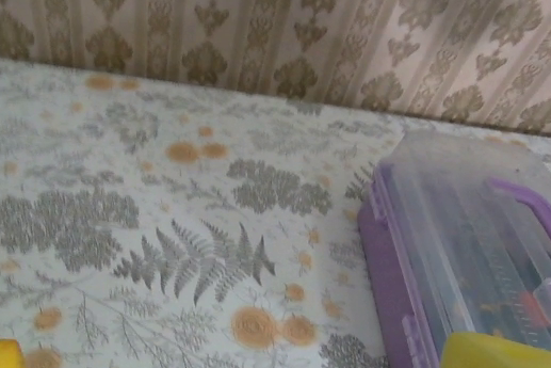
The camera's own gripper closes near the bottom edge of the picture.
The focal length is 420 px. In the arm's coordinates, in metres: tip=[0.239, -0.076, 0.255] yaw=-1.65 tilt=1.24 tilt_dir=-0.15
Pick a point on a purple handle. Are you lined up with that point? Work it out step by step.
Purple handle: pixel (523, 194)
Going straight down, the gripper lands: below the image
Error right in the image ≈ 0.281 m
Error up in the image ≈ 0.216 m
Image right, in the arm's axes = (cos(yaw), sin(yaw)) = (cos(-1.65), sin(-1.65)) = (-0.079, -0.997)
Image up, in the arm's axes = (-sin(yaw), cos(yaw)) = (0.997, -0.079)
Move = error right · image right + error up · image up = 0.281 · (-0.079, -0.997) + 0.216 · (0.997, -0.079) = (0.193, -0.297) m
New position = tip + move = (0.239, -0.076) + (0.193, -0.297) = (0.432, -0.373) m
Length of the move = √(0.193² + (-0.297)²) = 0.354 m
Lined up (within 0.02 m)? 0.354 ≥ 0.02, so no
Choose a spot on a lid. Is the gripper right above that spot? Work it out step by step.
Lid: pixel (471, 207)
Going straight down, the gripper lands: below the image
Error right in the image ≈ 0.225 m
Error up in the image ≈ 0.196 m
Image right, in the arm's axes = (cos(yaw), sin(yaw)) = (cos(-1.65), sin(-1.65)) = (-0.079, -0.997)
Image up, in the arm's axes = (-sin(yaw), cos(yaw)) = (0.997, -0.079)
Move = error right · image right + error up · image up = 0.225 · (-0.079, -0.997) + 0.196 · (0.997, -0.079) = (0.178, -0.240) m
New position = tip + move = (0.239, -0.076) + (0.178, -0.240) = (0.417, -0.316) m
Length of the move = √(0.178² + (-0.240)²) = 0.299 m
Lined up (within 0.02 m)? 0.299 ≥ 0.02, so no
